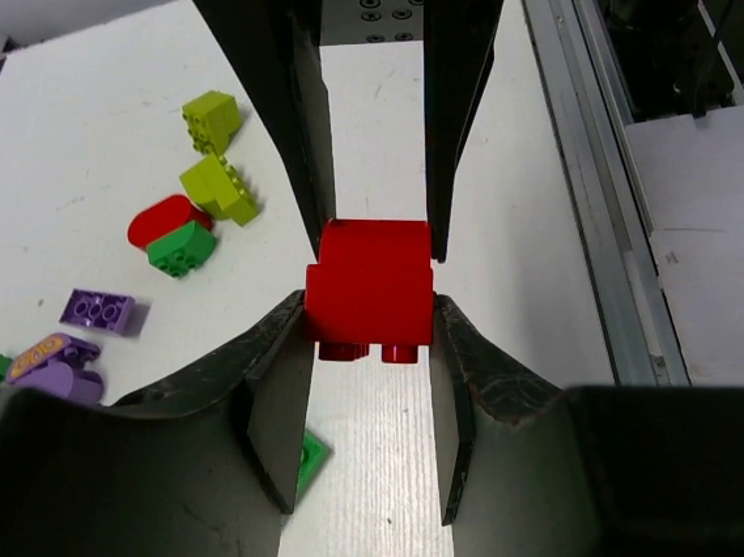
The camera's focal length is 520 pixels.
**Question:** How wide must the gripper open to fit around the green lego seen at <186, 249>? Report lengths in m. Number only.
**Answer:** 0.036

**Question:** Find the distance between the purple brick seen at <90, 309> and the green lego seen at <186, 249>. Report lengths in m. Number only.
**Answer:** 0.099

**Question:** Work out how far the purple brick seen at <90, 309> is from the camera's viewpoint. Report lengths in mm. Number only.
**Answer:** 430

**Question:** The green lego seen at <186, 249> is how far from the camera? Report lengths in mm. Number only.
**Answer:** 424

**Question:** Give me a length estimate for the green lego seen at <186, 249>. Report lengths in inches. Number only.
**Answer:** 2.1

